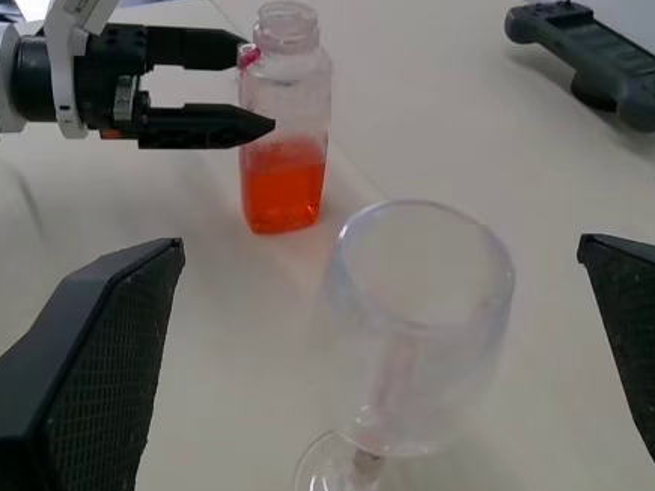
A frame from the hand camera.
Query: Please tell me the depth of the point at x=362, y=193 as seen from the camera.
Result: around 471 mm
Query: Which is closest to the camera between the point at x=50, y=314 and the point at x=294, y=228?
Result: the point at x=50, y=314
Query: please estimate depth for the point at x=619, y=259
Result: around 93 mm
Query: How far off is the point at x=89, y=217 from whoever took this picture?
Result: around 422 mm
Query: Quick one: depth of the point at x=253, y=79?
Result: around 348 mm
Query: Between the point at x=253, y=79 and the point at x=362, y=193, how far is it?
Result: around 154 mm
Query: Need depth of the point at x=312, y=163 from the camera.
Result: around 398 mm
